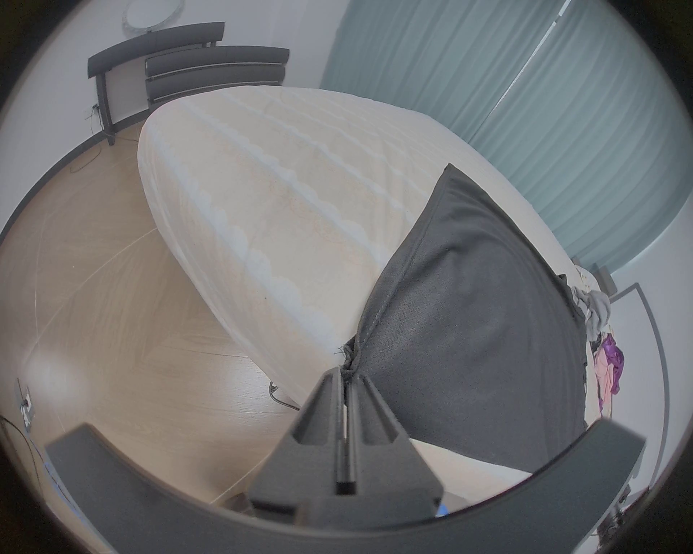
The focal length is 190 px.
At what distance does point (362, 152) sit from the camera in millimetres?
235

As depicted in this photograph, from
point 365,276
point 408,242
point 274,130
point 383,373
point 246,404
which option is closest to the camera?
point 383,373

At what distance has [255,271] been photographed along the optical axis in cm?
12.2

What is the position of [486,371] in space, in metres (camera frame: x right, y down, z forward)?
(0.128, 0.086, 0.135)

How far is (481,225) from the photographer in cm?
23.6

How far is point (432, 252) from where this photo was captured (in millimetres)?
171

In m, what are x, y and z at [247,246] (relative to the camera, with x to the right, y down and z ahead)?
(-0.070, -0.022, 0.125)

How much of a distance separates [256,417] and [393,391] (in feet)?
1.489

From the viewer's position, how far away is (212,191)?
13.4 cm

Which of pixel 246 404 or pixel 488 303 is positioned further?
pixel 246 404

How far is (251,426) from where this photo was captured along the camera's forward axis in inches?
13.94

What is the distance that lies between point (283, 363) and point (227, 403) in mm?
409

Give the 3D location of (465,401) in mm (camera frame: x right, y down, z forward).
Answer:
(97, 100, 118)

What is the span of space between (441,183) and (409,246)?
0.195 meters

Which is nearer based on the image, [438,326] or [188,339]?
[438,326]

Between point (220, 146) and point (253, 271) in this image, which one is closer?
point (253, 271)

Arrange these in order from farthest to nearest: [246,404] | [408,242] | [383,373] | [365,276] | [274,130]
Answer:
[246,404] → [274,130] → [408,242] → [365,276] → [383,373]

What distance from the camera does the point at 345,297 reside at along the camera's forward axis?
0.126 metres

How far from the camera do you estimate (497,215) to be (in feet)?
0.936

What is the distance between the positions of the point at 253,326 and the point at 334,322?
7.0 centimetres

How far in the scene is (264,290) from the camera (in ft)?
0.394

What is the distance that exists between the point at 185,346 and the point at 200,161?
18.54 inches

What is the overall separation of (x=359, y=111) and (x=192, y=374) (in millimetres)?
780
